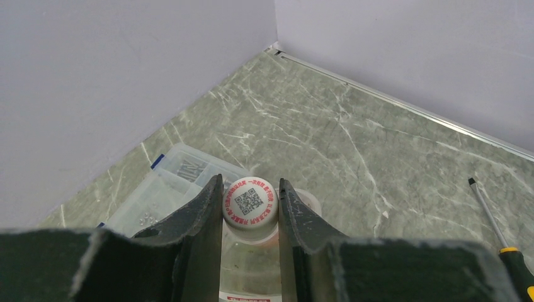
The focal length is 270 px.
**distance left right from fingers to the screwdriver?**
27.7 cm to the right

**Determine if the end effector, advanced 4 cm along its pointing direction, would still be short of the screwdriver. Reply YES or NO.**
NO

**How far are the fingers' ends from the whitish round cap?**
approximately 1.3 cm

